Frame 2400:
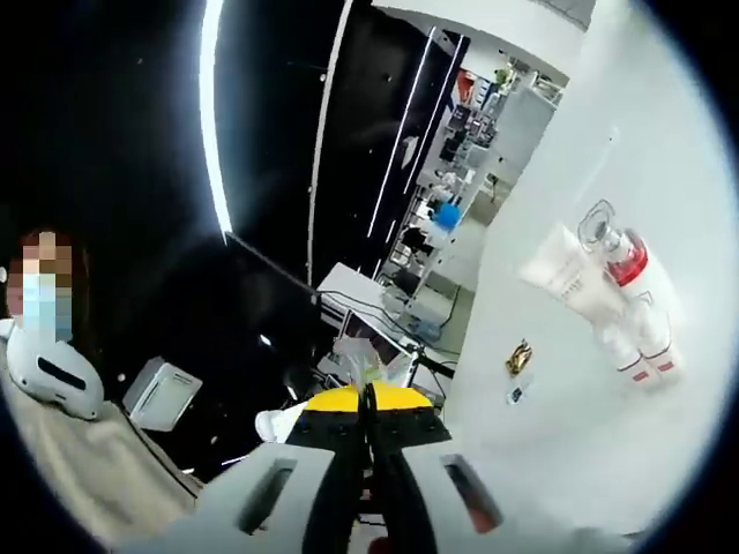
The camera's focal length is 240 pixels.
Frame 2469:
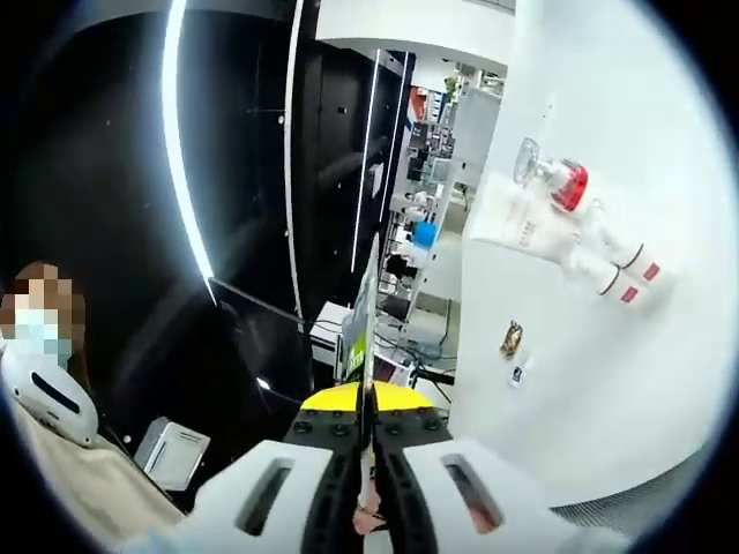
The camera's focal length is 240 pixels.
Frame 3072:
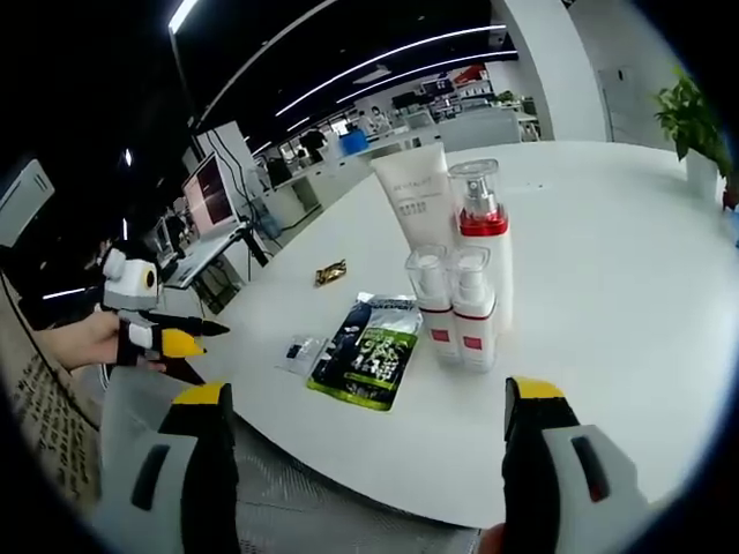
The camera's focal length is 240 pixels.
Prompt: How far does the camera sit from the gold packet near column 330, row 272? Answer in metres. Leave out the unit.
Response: 0.46

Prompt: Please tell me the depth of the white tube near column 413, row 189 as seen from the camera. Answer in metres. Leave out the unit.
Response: 0.18

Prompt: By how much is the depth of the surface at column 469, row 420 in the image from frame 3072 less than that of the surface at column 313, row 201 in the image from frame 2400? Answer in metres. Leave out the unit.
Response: 3.04

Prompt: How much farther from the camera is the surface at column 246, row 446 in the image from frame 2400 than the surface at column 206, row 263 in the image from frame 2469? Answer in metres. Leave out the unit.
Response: 1.77

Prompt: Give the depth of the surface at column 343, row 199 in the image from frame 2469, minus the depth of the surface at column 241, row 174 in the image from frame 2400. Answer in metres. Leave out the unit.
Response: 2.20

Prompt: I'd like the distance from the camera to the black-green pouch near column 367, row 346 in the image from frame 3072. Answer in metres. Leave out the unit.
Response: 0.27

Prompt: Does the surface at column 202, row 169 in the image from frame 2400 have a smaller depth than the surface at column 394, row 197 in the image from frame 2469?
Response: yes

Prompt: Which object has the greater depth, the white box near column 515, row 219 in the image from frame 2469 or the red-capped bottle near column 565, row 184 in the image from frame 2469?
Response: white box

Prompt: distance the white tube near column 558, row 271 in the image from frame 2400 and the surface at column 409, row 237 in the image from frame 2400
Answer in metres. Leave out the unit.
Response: 3.94

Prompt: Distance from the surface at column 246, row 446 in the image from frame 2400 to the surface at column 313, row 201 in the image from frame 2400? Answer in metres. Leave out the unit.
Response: 4.70

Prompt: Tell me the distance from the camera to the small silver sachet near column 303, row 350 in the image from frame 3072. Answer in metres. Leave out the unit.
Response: 0.31

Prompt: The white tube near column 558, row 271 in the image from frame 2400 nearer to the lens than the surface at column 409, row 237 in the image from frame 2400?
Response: yes

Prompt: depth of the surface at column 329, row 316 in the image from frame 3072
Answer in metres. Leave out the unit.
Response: 0.35

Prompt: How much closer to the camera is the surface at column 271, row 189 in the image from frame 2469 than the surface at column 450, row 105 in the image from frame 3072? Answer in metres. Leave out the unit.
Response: 0.90

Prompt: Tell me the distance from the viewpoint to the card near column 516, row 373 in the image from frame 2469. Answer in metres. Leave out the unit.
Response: 0.32

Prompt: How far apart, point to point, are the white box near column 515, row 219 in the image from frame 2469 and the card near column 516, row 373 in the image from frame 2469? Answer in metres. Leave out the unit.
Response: 0.29

